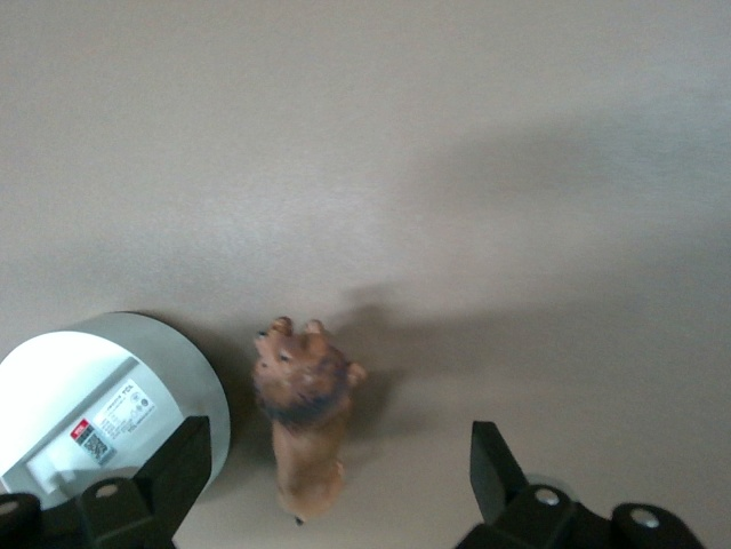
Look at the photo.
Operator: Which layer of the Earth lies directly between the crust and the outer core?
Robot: The mantle
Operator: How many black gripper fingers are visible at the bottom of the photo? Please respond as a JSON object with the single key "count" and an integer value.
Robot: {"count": 2}
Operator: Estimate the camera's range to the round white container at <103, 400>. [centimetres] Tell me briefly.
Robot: 22.0 cm from the camera.
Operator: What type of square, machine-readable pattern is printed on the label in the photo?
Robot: A QR code
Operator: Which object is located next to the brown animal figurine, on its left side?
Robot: A round white object is next to the figurine, on its left.
